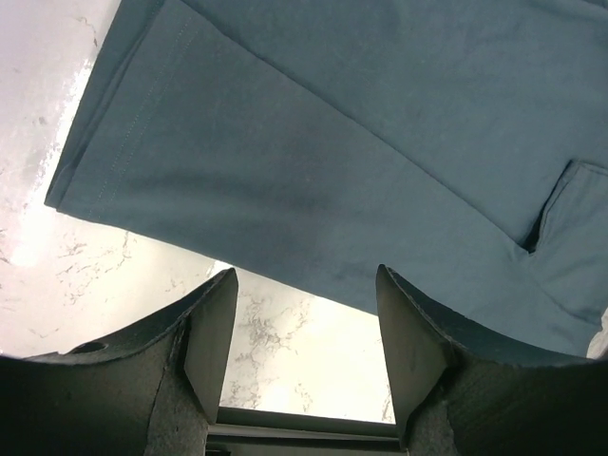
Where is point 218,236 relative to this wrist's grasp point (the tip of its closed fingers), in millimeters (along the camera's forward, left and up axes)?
(111, 62, 14)

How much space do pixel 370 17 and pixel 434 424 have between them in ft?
0.824

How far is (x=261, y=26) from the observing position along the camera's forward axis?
0.225 metres

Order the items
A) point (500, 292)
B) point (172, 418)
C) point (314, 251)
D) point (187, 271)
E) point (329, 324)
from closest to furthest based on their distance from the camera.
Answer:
point (172, 418) → point (187, 271) → point (314, 251) → point (329, 324) → point (500, 292)

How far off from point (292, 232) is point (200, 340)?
187mm

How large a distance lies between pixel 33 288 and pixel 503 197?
1.268 ft

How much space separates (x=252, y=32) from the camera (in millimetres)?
225

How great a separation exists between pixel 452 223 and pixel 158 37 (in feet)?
0.905

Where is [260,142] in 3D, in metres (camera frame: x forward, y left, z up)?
(0.250, 0.033, 0.058)

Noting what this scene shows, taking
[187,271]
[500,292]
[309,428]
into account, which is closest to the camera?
[187,271]

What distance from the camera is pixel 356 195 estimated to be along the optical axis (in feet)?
0.962

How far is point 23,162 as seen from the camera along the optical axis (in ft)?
0.664

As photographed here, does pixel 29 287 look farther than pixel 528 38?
No

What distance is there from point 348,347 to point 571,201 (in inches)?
11.45

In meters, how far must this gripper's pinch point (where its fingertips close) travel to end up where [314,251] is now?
0.147

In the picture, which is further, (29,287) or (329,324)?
(329,324)

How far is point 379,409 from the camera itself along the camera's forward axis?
1.303 ft

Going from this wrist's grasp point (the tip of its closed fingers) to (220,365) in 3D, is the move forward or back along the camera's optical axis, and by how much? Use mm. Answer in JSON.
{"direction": "back", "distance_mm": 28}

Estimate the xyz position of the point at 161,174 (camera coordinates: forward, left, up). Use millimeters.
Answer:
(232, 92, 34)

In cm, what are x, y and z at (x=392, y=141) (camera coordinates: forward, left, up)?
(29.0, -6.5, 6.9)

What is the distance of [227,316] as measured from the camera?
0.130 meters

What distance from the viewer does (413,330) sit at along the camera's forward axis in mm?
96

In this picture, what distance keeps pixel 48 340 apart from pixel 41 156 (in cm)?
12.0

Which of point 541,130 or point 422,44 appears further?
point 541,130

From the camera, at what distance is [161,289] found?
0.258 meters

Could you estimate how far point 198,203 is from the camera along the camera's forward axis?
0.811 ft

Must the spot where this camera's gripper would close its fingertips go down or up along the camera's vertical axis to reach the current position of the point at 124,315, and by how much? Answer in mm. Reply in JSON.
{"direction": "down", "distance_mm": 41}
